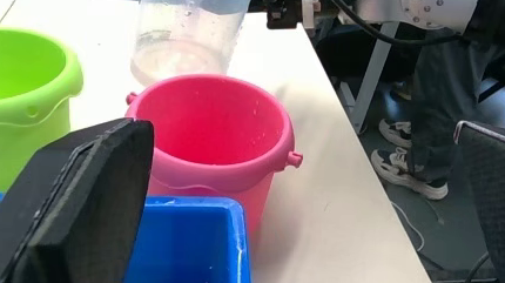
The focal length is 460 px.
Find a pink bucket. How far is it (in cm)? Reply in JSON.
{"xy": [224, 133], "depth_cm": 35.6}
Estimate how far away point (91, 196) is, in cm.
6.5
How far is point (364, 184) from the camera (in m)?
0.402
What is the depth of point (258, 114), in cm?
33.8
